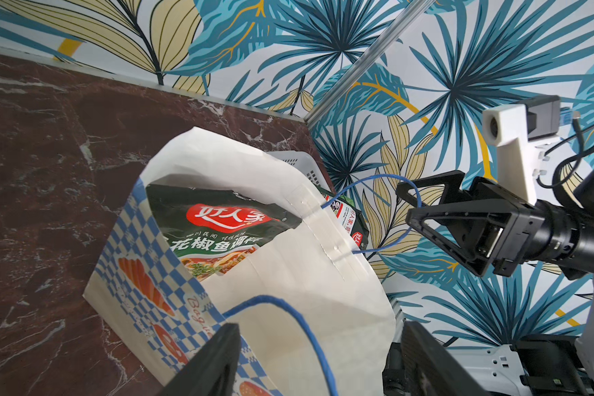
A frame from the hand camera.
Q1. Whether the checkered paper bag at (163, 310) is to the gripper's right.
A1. No.

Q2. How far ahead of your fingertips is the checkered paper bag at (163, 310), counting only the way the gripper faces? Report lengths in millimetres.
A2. 75

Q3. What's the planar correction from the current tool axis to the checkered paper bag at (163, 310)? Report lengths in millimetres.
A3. left by 136, down by 81

